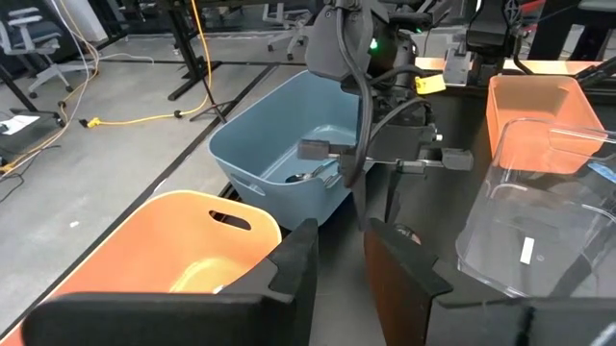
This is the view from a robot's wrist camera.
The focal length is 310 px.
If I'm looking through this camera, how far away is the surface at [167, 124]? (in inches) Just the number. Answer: 93.5
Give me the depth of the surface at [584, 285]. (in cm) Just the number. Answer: 34.4
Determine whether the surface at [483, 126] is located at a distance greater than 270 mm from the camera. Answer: Yes.
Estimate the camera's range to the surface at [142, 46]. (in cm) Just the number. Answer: 384.6
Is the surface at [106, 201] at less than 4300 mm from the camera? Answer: Yes.
